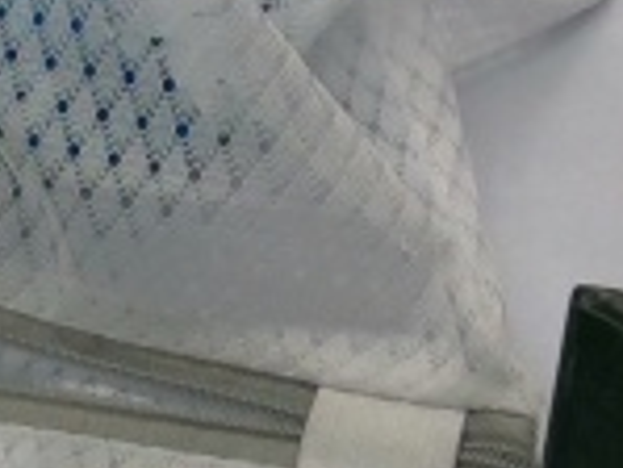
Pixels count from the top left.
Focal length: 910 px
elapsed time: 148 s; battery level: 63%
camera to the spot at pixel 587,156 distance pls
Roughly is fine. Roughly 213 millimeters.
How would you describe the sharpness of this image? The image is rather blurry and lacks fine detail.
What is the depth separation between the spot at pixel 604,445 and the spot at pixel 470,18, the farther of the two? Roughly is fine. Something like 136 millimeters.
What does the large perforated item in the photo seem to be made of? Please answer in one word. Mesh
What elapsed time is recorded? 148 seconds
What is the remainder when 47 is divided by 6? The remainder is 5.
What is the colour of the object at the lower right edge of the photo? Very dark, nearly black
